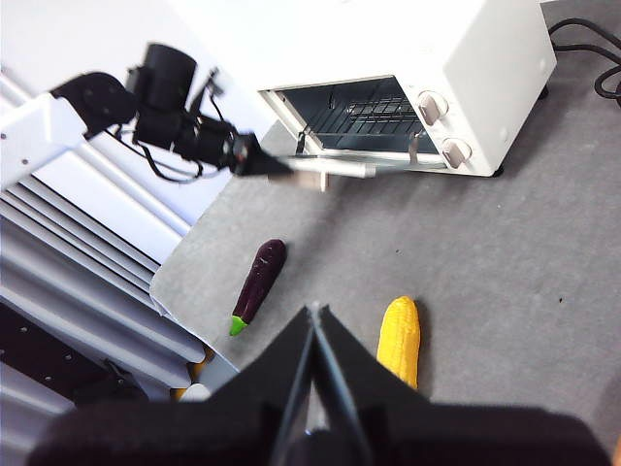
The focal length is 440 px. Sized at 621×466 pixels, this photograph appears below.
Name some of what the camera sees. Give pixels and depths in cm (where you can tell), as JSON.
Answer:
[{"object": "eggplant", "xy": [255, 282], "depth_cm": 68.3}, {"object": "wire rack", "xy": [363, 113]}]

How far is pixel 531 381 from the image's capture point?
1.367 ft

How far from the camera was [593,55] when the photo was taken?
61.2 cm

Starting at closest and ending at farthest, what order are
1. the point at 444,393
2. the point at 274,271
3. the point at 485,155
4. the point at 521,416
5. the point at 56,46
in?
the point at 521,416 < the point at 444,393 < the point at 485,155 < the point at 274,271 < the point at 56,46

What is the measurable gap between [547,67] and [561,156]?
127 millimetres

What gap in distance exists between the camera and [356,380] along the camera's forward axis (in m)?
0.086

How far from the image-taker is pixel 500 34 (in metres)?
0.487

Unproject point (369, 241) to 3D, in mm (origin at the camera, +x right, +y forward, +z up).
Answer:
(76, 646, -14)

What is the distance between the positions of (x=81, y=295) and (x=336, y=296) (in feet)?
4.047

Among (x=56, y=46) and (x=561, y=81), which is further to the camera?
(x=56, y=46)

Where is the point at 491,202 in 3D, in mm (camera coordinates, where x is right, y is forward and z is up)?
(222, 562, 38)

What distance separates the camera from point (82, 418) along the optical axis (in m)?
0.054

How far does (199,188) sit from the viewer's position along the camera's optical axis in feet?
5.391

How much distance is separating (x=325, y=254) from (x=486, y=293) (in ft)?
0.858

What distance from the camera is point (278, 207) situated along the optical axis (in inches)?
32.83

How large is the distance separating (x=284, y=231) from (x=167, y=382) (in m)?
1.302

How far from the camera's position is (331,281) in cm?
64.3

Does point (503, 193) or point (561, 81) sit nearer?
point (503, 193)
